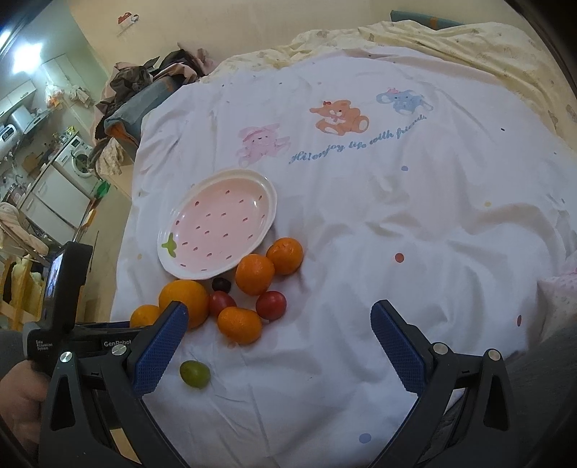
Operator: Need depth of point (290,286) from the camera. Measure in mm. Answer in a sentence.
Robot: As far as I can tell, point (290,286) is 240 mm from the camera.
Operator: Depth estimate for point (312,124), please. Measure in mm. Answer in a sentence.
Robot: Point (312,124) appears at a camera distance of 388 mm.
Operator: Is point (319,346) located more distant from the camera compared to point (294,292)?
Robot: Nope.
